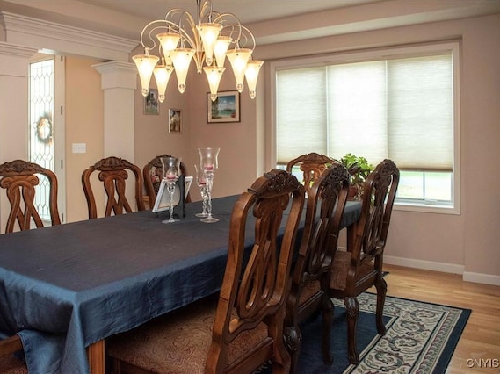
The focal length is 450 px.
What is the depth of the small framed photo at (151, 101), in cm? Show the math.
Endpoints: (152, 88), (151, 115)
Physical span ≈ 30.3 cm
Span in the image = √((152 - 151)² + (115 - 88)²) = 27 px
Depth = focal length × physical span / span in the image = 450 × 30.3 / 27 = 505.0 cm
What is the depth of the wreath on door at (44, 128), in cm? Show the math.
Endpoints: (45, 113), (45, 143)
Physical span ≈ 38.3 cm
Span in the image = 143 - 113 = 30 px
Depth = focal length × physical span / span in the image = 450 × 38.3 / 30 = 574.5 cm
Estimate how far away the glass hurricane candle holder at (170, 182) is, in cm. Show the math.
Endpoints: (170, 156), (170, 222)
Physical span ≈ 37.3 cm
Span in the image = 222 - 156 = 66 px
Depth = focal length × physical span / span in the image = 450 × 37.3 / 66 = 254.3 cm
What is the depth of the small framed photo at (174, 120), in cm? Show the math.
Endpoints: (174, 108), (174, 132)
Physical span ≈ 28.8 cm
Span in the image = 132 - 108 = 24 px
Depth = focal length × physical span / span in the image = 450 × 28.8 / 24 = 540.0 cm
